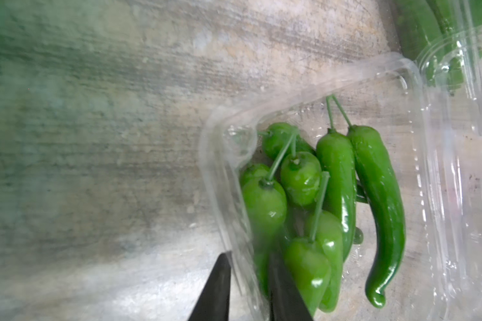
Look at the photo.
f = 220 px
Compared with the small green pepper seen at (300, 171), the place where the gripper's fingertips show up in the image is lower.
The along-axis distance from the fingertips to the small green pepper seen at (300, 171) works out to 0.034 metres.
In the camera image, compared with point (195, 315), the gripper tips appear higher.
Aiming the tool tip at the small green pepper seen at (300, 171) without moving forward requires 0.026 metres to the right and 0.024 metres up.
